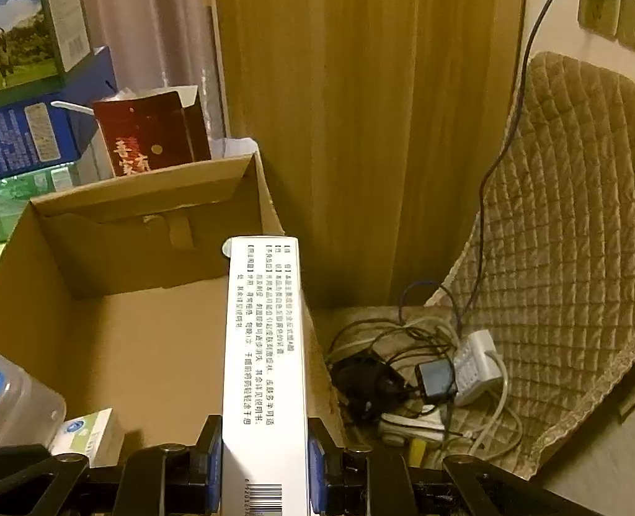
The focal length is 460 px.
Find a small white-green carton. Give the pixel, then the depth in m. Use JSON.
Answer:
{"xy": [92, 435], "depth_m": 0.264}

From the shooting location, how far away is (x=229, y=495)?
10.8 centimetres

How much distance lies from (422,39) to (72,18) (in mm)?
505

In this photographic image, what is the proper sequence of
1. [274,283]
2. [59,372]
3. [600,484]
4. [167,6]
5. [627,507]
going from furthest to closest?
[167,6] → [600,484] → [627,507] → [59,372] → [274,283]

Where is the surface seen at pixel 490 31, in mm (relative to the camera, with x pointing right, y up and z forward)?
(294, 382, 676)

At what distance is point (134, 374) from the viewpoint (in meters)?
0.363

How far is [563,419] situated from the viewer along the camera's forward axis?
542mm

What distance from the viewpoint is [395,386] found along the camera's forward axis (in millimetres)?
700

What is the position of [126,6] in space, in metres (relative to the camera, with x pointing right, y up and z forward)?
(-0.564, 0.814, 1.224)

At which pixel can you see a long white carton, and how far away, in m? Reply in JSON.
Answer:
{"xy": [265, 379], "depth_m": 0.129}

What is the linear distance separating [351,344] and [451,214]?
330mm

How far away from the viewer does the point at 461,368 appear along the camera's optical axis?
658 millimetres

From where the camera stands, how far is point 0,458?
0.110 metres

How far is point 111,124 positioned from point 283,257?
37.7 cm

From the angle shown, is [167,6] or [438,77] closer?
[438,77]

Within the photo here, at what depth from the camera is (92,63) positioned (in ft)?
1.659

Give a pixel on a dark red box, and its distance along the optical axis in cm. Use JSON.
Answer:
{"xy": [147, 137], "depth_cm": 45.1}

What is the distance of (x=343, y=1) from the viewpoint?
0.612m

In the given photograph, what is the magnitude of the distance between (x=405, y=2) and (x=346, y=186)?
1.100ft

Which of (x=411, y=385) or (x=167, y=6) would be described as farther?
(x=167, y=6)

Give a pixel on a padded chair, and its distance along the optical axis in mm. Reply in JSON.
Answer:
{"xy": [594, 261], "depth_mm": 520}
